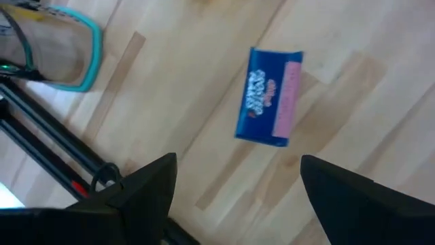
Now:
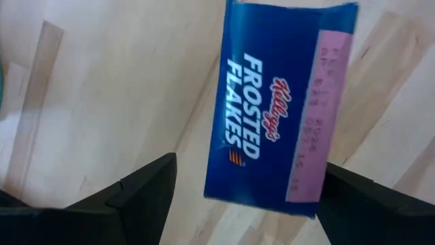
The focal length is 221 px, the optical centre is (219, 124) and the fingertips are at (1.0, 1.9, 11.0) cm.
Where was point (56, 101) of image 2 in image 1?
[130, 84]
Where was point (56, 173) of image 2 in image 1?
[118, 132]
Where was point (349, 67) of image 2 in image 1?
[329, 84]
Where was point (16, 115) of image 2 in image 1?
[101, 90]
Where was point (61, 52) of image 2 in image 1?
[141, 52]
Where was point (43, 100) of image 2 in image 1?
[122, 82]
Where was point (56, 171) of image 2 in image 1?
[119, 131]
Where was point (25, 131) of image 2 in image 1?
[104, 102]
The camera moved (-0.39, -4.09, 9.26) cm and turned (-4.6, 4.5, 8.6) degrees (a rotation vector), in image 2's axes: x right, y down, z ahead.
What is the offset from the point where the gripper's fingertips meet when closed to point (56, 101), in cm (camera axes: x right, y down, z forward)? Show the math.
Match in image 1: (130, 84)
Lens distortion: small
Corrected for the turn = (130, 84) rotated by (4.6, -4.5, -8.6) degrees = (101, 80)
Shift in x = 101 - 56 = 45 px
Pixels from centre = 101 - 219 = -118 px
Depth = (focal length × move right - pixels from centre × move ahead) / shift = (221 × (-0.39) - (-118) × 9.26) / 45 = (-86.19 - (-1092.68)) / 45 = 1006.49 / 45 = 22.4 cm
Right of the camera ≈ -16.7 cm
Down from the camera ≈ -2.4 cm
Offset = (right, down, depth) - fingertips = (-16.7, -2.4, 22.4) - (1.0, 1.9, 11.0) = (-17.7, -4.3, 11.4) cm
Between the fingers? no
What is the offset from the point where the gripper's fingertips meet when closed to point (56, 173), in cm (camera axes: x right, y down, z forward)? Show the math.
Match in image 1: (118, 132)
Lens distortion: small
Corrected for the turn = (118, 132) rotated by (4.6, -4.5, -8.6) degrees = (98, 131)
Shift in x = 98 - 56 = 42 px
Pixels from centre = 98 - 219 = -121 px
Depth = (focal length × move right - pixels from centre × move ahead) / shift = (221 × (-0.39) - (-121) × 9.26) / 42 = (-86.19 - (-1120.46)) / 42 = 1034.27 / 42 = 24.6 cm
Right of the camera ≈ -18.4 cm
Down from the camera ≈ 5.5 cm
Offset = (right, down, depth) - fingertips = (-18.4, 5.5, 24.6) - (1.0, 1.9, 11.0) = (-19.4, 3.6, 13.6) cm
Between the fingers? no
